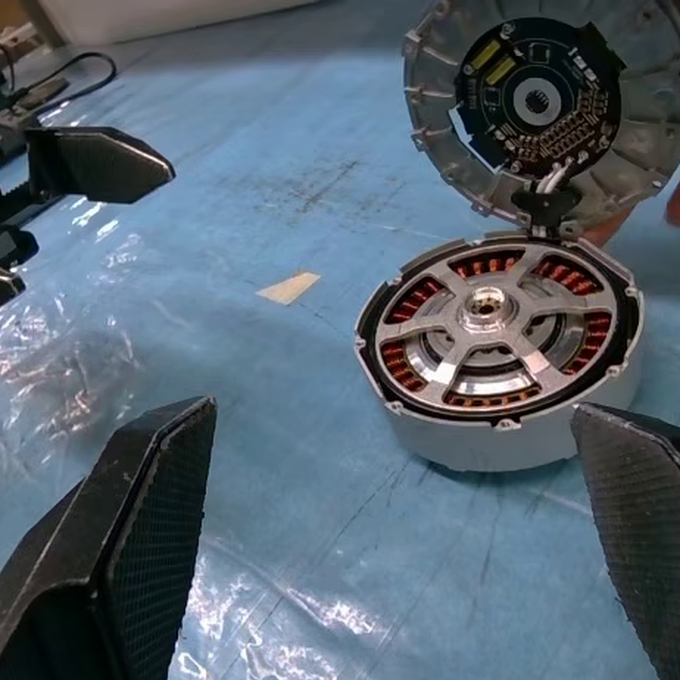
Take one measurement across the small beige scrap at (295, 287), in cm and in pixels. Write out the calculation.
Actual span ~ 2.9 cm
Endpoints: (269, 299), (320, 277)
Span in pixels = sqrt((320 - 269)**2 + (299 - 277)**2) = 56 px
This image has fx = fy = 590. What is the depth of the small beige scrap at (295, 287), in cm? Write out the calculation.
Distance = focal length * actual span / span in pixels = 590 * 2.9 / 56 = 30.6 cm
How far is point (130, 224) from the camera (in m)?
0.430
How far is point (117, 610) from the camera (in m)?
0.062
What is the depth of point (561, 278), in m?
0.193
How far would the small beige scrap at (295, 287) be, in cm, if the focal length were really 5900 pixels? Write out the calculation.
Distance = focal length * actual span / span in pixels = 5900 * 2.9 / 56 = 305.5 cm
